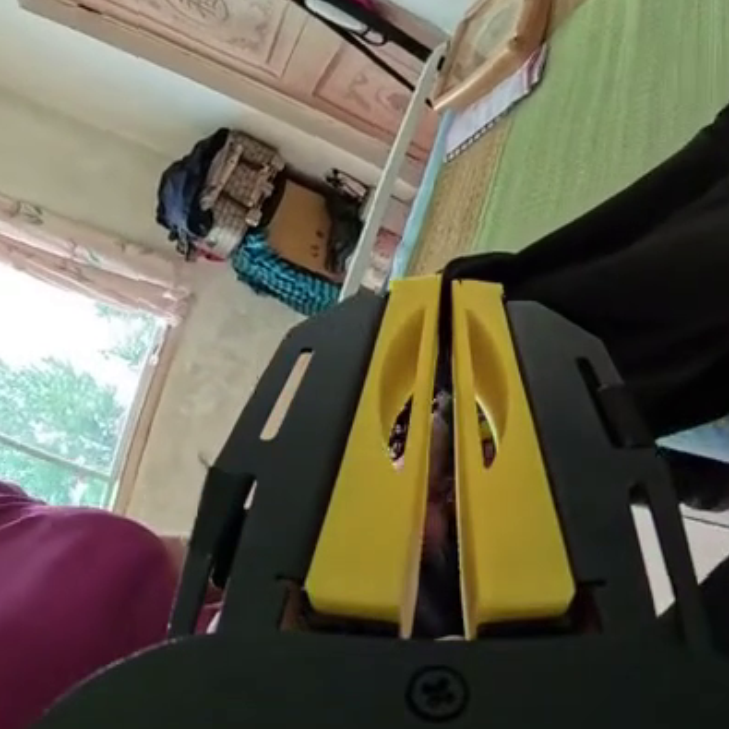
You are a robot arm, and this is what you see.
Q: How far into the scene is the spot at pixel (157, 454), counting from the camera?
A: 304.3 centimeters
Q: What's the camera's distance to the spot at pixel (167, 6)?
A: 152.2 centimeters
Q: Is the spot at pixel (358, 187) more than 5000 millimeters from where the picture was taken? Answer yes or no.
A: No
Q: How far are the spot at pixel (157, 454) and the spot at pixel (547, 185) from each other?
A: 293.1 centimeters
